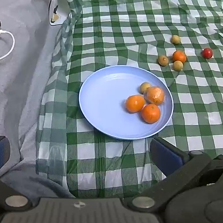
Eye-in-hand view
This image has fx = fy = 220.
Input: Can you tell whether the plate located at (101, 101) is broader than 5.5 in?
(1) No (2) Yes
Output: 2
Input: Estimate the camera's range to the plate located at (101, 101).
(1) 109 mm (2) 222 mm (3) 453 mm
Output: 3
